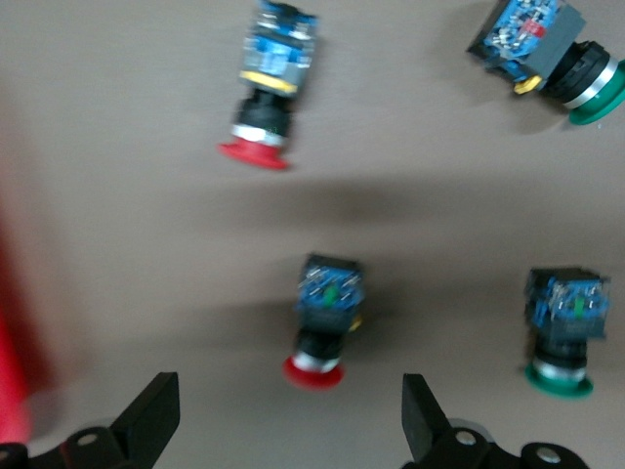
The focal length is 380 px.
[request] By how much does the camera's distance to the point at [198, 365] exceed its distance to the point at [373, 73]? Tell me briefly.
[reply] Estimated 4.6 cm.
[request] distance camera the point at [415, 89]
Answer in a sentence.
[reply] It's 21.9 cm away.
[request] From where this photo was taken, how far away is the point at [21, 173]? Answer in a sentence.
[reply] Its depth is about 22.8 cm.
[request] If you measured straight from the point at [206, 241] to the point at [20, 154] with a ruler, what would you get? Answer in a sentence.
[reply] That's roughly 12.1 cm.
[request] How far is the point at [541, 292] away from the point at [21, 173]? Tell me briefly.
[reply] roughly 32.9 cm
